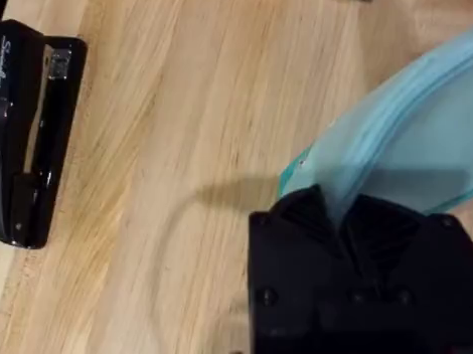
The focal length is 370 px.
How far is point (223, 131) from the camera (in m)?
0.293
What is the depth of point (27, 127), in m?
0.291
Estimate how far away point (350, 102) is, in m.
0.273
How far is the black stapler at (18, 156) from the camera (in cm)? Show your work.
True size ≈ 16.6 cm
Opposite edges: (2, 241), (43, 35)
Size in the image = √((43 − 2)² + (241 − 35)²) = 210 px
Depth = focal length × true size ÷ size in the image = 370 × 16.6 ÷ 210 = 29.2 cm
